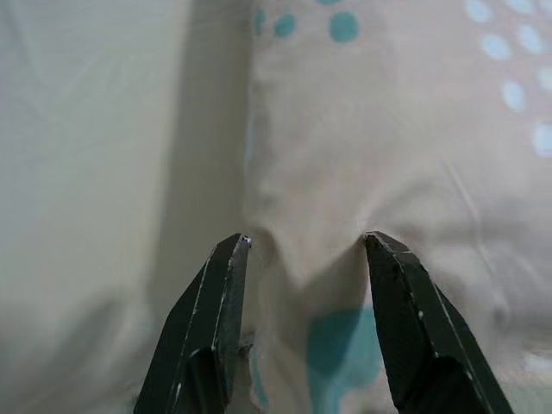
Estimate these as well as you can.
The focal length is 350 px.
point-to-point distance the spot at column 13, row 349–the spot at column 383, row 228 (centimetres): 20.0
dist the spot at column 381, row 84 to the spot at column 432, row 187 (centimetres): 4.2
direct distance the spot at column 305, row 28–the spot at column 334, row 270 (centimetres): 10.2
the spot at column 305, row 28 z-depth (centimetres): 14.7
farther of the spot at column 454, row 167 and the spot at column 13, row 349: spot at column 13, row 349
